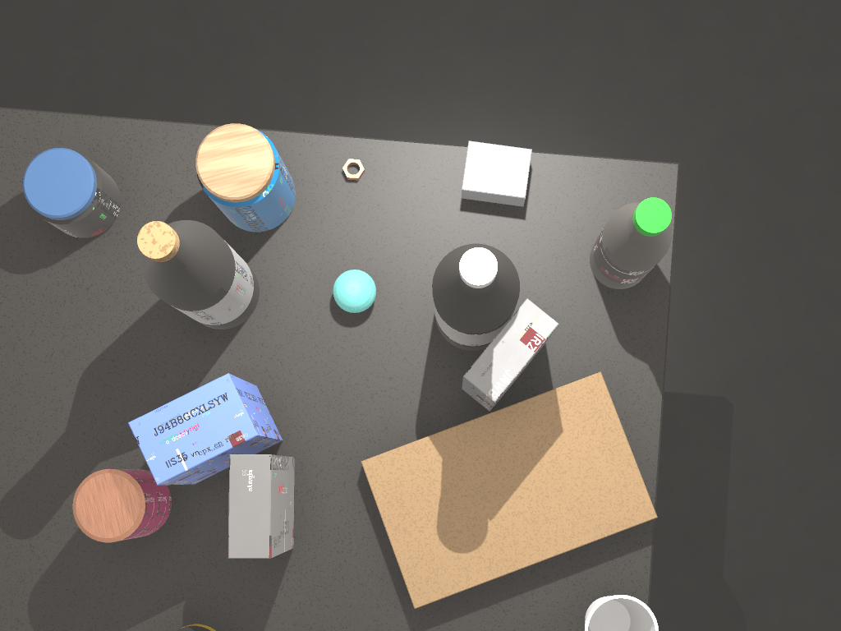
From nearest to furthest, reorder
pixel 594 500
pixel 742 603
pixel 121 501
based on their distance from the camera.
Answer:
pixel 121 501
pixel 594 500
pixel 742 603

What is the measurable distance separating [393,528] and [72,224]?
1.394 feet

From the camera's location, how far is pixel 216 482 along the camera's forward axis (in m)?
1.326

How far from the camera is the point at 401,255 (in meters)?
1.349

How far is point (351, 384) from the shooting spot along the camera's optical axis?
133.5cm

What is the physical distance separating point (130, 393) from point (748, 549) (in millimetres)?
1158

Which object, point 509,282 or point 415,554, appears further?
point 415,554

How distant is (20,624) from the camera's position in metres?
1.315

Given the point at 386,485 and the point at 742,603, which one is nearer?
the point at 386,485

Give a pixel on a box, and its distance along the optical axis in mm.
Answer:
(508, 490), 1286 mm

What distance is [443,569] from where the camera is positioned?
50.35 inches

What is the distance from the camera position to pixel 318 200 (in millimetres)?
1358

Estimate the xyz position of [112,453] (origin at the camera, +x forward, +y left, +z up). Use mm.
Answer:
(1332, 306, -138)

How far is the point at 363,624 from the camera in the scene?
51.44 inches

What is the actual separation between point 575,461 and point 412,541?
174mm

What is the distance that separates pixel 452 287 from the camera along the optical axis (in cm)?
111.8

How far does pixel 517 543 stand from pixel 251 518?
273 millimetres

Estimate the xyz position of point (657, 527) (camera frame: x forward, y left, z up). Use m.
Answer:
(2.123, -0.376, -0.337)
